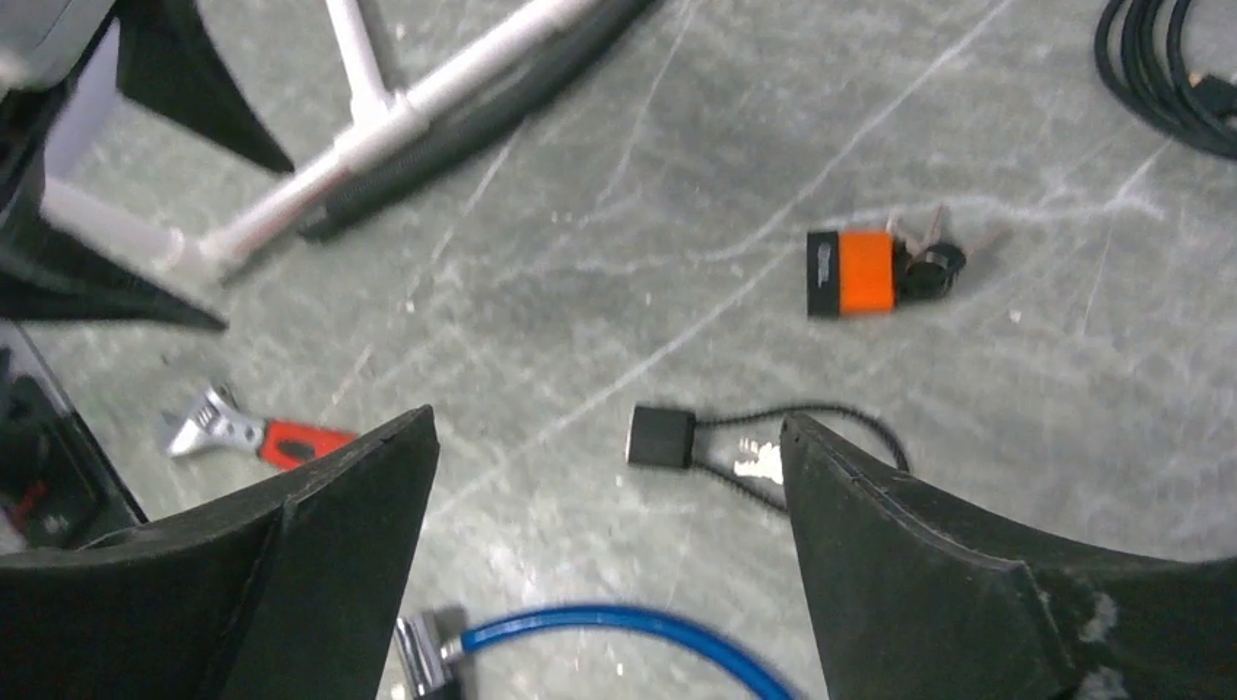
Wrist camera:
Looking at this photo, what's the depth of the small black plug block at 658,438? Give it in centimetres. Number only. 33.4
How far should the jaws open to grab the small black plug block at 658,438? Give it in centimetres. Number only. 3.5
